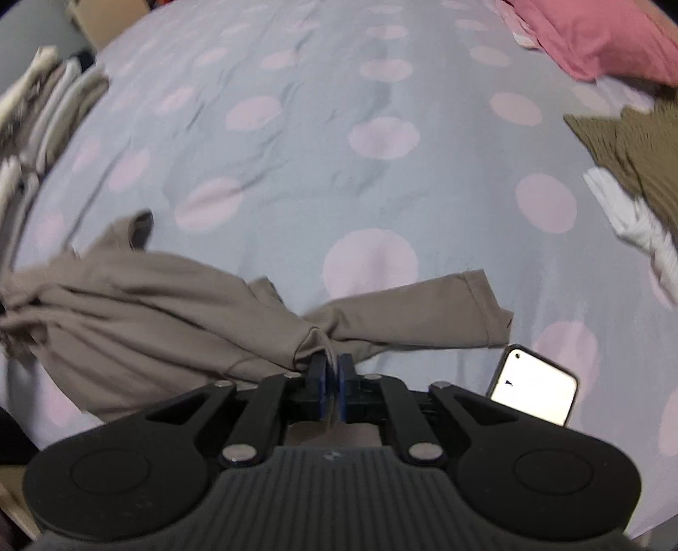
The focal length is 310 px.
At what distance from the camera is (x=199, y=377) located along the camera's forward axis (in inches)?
6.89

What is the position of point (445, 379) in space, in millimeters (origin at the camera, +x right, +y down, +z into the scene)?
(77, 67, 205)

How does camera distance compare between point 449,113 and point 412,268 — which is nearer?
point 412,268

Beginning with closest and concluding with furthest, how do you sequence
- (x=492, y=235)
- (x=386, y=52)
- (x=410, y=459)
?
1. (x=410, y=459)
2. (x=492, y=235)
3. (x=386, y=52)

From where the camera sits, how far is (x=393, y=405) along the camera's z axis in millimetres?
78

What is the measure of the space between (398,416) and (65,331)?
25.6 centimetres

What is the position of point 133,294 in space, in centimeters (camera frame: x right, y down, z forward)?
(-14.1, 0.7, 18.9)

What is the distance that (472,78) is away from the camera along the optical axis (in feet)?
1.097

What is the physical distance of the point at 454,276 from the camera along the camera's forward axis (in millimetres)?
219

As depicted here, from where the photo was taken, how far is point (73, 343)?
0.589ft

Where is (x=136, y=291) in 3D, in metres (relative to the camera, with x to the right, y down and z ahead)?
(-0.137, 0.006, 0.188)

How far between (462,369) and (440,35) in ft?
1.727

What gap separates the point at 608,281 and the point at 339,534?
304 mm

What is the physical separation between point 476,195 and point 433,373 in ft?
0.531

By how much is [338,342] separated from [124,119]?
1.753 feet

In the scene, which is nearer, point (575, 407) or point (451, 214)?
point (575, 407)

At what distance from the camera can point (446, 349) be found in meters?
0.212

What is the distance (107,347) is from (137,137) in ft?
1.173

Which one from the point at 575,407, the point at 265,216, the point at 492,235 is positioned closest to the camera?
the point at 575,407

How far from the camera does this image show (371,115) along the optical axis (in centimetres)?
31.5

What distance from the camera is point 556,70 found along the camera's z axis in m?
0.341

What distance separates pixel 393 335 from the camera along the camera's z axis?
20.8 centimetres

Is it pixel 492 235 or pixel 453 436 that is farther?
pixel 492 235
